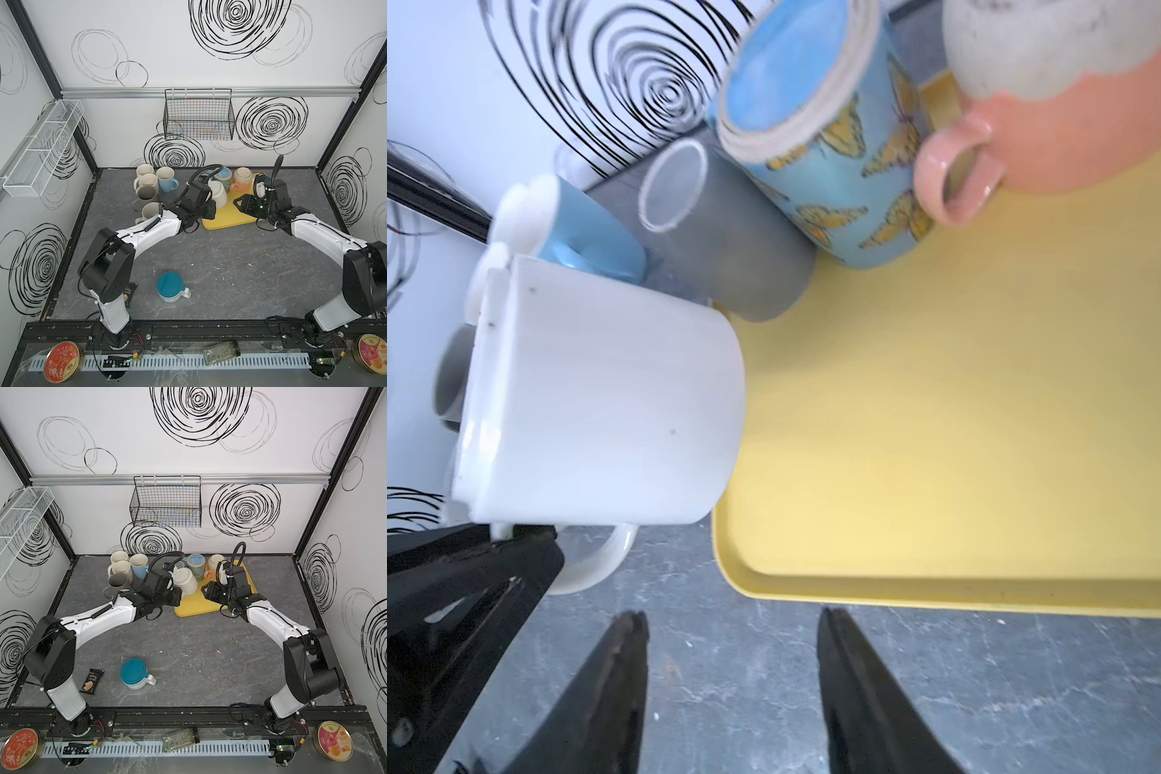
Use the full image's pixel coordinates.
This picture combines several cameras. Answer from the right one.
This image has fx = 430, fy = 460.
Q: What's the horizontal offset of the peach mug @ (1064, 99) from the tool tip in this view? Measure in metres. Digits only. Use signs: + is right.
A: 0.129
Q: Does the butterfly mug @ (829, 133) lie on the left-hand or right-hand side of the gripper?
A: right
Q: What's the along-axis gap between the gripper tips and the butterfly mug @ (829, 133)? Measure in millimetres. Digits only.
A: 141
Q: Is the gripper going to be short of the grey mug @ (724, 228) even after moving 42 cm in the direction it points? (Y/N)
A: N
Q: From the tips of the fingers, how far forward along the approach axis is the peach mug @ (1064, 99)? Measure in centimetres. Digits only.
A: 12.9
